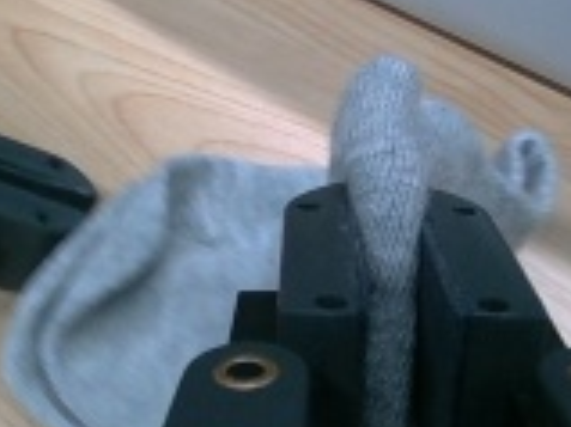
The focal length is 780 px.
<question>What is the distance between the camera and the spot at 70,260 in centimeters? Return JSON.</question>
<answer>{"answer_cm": 16}</answer>
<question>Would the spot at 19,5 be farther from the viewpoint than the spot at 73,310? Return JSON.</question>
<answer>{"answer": true}</answer>
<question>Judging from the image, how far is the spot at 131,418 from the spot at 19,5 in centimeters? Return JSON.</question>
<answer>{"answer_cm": 15}</answer>
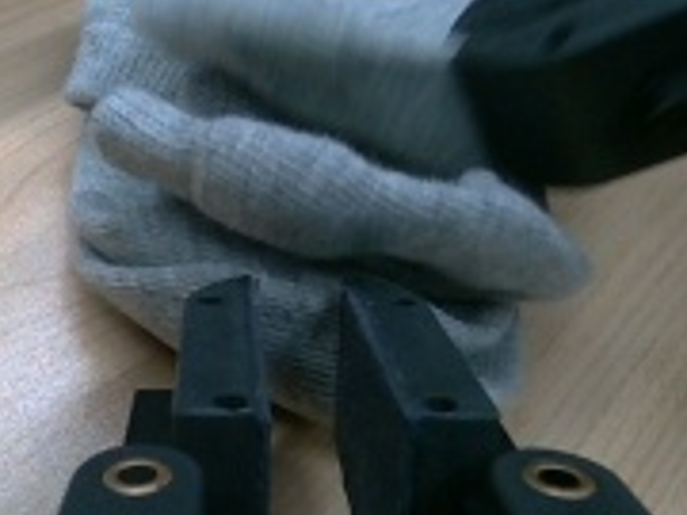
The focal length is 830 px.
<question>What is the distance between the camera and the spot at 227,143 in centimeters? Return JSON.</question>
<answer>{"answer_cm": 9}</answer>
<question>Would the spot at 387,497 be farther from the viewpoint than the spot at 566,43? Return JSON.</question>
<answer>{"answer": false}</answer>
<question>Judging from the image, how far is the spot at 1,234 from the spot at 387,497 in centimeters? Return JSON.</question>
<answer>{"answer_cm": 8}</answer>
